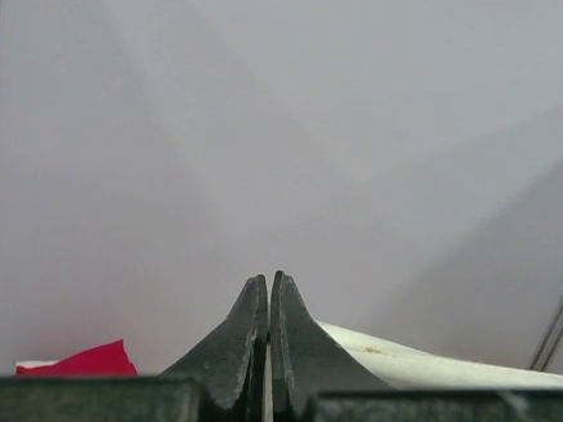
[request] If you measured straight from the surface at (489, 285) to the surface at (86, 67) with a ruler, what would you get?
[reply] Roughly 0.883 meters.
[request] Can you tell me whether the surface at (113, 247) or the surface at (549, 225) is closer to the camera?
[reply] The surface at (113, 247).
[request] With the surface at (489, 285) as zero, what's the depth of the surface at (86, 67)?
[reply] Roughly -0.283 meters.
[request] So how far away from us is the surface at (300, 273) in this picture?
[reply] Roughly 0.978 meters.
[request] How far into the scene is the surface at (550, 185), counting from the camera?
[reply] Roughly 1.015 meters.
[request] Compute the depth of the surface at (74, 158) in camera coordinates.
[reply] Roughly 0.830 meters.
